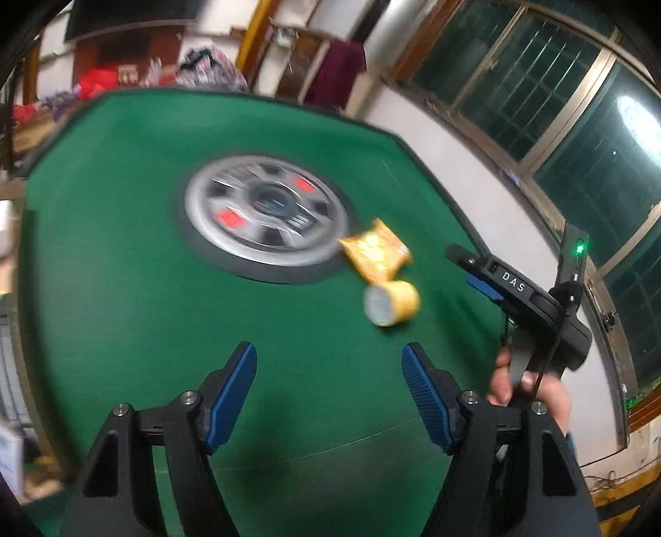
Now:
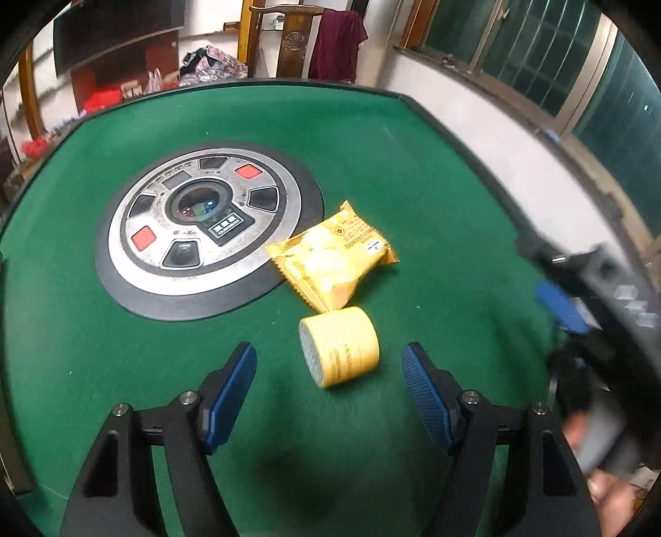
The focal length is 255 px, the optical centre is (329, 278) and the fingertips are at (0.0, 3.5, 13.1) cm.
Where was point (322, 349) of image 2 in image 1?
[395, 299]
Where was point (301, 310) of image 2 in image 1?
[361, 284]
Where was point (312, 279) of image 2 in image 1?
[372, 263]
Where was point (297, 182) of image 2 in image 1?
[339, 199]
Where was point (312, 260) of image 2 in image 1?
[369, 252]
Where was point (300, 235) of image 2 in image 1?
[356, 236]
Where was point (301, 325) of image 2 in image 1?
[369, 290]
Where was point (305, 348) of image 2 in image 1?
[373, 305]
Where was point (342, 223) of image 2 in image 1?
[380, 231]
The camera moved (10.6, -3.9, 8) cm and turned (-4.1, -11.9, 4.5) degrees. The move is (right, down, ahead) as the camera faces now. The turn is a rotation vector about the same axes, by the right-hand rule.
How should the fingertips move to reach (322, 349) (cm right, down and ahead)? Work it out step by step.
Match in image 1: (395, 299)
Lens distortion: small
Corrected for the turn = (395, 299) rotated by (4.1, 11.9, -4.5) degrees = (456, 274)
Disparity in x = 456 - 322 = 134 px
Pixels from centre = 456 - 329 = 127 px
Depth = (focal length * move right - pixels from centre * move ahead) / disparity = (255 * 10.6 - 127 * 8) / 134 = (2703 - 1016) / 134 = 1687 / 134 = 12.6 cm
Right of the camera = (x - centre x) * depth / focal length = (322 - 329) * 12.6 / 255 = -0.3 cm
Down from the camera = (y - centre y) * depth / focal length = (349 - 278) * 12.6 / 255 = 3.5 cm
Offset = (right, down, depth) - fingertips = (-0.3, 3.5, 12.6) - (0.0, 3.5, 13.1) = (-0.3, 0.0, -0.5) cm
If I closed now, would that point be between the fingertips? yes
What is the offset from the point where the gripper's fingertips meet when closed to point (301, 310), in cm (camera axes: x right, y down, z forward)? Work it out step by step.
Match in image 1: (361, 284)
Lens distortion: small
Corrected for the turn = (361, 284) rotated by (4.1, 11.9, -4.5) degrees = (417, 261)
Disparity in x = 417 - 301 = 116 px
Pixels from centre = 417 - 329 = 88 px
Depth = (focal length * move right - pixels from centre * move ahead) / disparity = (255 * 10.6 - 88 * 8) / 116 = (2703 - 704) / 116 = 1999 / 116 = 17.2 cm
Right of the camera = (x - centre x) * depth / focal length = (301 - 329) * 17.2 / 255 = -1.9 cm
Down from the camera = (y - centre y) * depth / focal length = (310 - 278) * 17.2 / 255 = 2.2 cm
Offset = (right, down, depth) - fingertips = (-1.9, 2.2, 17.2) - (0.0, 3.5, 13.1) = (-1.9, -1.3, 4.1) cm
If I closed now, would that point be between the fingertips? no
